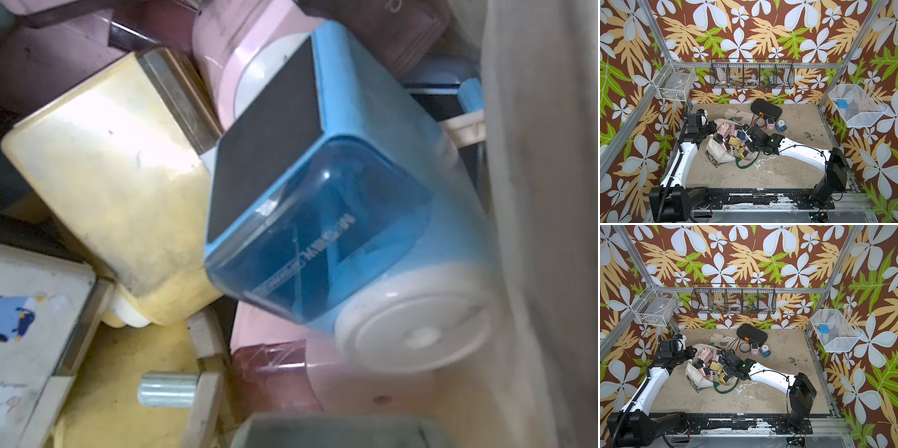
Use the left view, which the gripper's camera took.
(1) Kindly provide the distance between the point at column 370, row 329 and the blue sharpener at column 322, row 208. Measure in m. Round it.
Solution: Around 0.04 metres
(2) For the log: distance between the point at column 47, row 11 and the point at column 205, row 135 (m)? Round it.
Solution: Around 0.06 metres
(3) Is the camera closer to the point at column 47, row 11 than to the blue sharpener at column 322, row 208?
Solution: No
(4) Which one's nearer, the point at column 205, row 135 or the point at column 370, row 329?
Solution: The point at column 370, row 329
